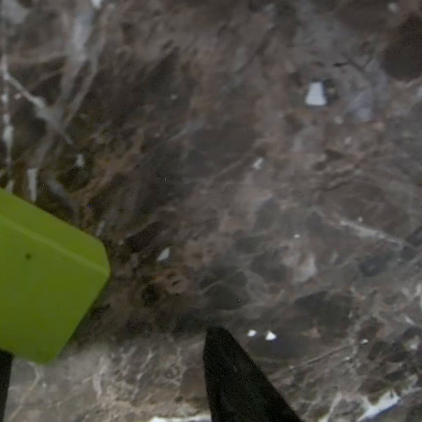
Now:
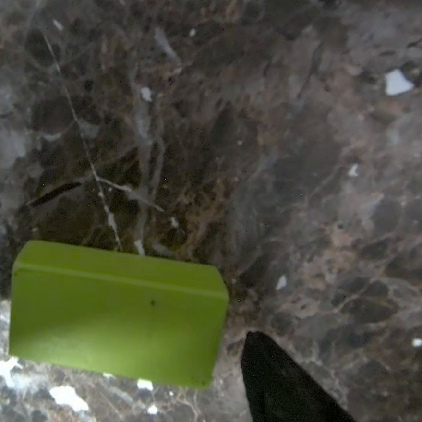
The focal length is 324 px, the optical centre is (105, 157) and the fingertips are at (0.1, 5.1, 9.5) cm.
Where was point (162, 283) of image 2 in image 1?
[45, 237]
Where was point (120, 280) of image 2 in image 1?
out of view
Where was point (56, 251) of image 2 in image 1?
out of view
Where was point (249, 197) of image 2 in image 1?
[164, 158]
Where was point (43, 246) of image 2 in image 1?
out of view
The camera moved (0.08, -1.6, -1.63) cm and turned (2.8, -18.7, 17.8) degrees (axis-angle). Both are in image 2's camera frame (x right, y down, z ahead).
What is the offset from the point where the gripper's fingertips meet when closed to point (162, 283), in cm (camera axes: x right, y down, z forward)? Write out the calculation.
Match in image 1: (45, 237)
Lens distortion: small, but non-square pixels can throw off triangulation
Depth by eye ≈ 8.9 cm
Right of the camera ≈ 1.6 cm
Down from the camera ≈ 3.2 cm
Offset = (right, down, depth) − fingertips = (1.6, 3.2, 8.9) − (0.1, 5.1, 9.5) = (1.5, -1.9, -0.6) cm
Between the fingers? no
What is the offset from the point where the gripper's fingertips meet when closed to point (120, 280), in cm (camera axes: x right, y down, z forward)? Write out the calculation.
Match in image 1: out of view, so can't triangulate
Depth by eye ≈ 8.8 cm
Right of the camera ≈ 0.4 cm
Down from the camera ≈ 3.1 cm
Offset = (right, down, depth) − fingertips = (0.4, 3.1, 8.8) − (0.1, 5.1, 9.5) = (0.3, -2.0, -0.7) cm
Between the fingers? no
